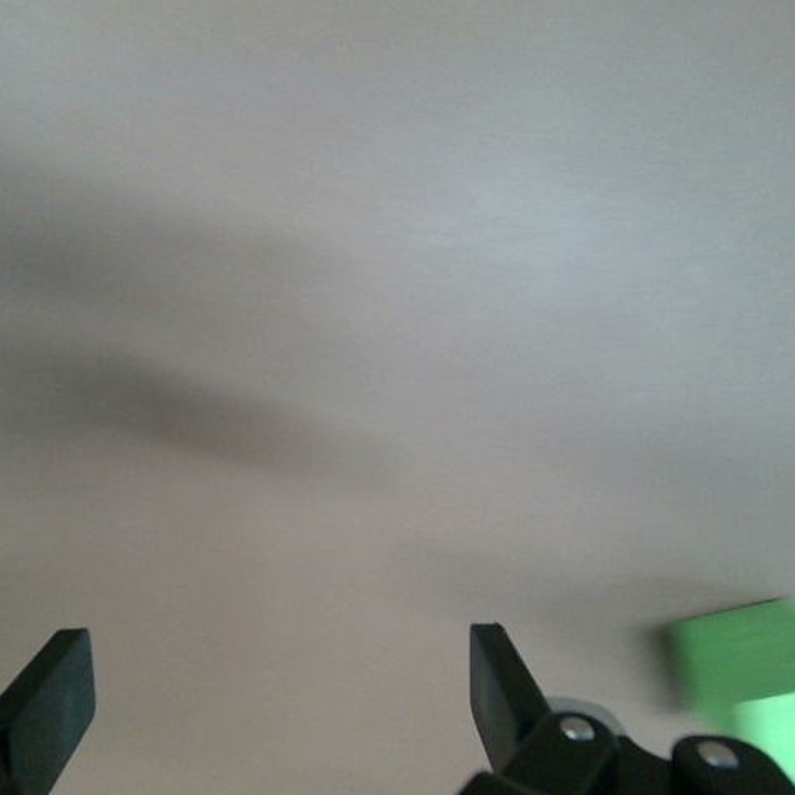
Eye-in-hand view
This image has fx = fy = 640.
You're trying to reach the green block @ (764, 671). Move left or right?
right
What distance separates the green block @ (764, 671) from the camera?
around 0.292 metres
